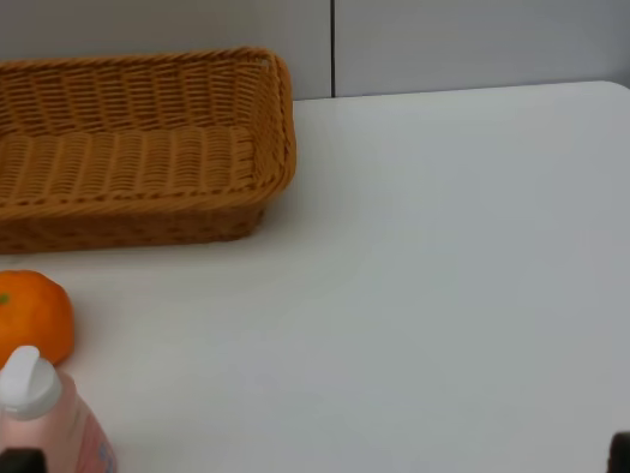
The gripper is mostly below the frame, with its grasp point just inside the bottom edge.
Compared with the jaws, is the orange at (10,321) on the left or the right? Easy: left.
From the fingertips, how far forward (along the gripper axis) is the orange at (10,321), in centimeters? That'd be 30.6 cm.
